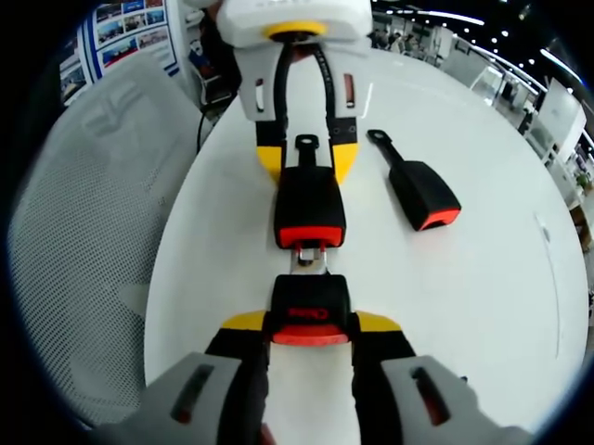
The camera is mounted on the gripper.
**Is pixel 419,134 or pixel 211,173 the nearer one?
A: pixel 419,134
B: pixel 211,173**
B

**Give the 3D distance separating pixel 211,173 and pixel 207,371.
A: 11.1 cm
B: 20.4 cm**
B

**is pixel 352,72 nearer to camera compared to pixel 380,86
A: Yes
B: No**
A

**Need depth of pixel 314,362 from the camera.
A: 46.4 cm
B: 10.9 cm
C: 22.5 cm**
B

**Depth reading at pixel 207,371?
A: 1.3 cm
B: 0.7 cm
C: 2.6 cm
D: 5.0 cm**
D

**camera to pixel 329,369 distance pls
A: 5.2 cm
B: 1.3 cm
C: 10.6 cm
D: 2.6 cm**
C

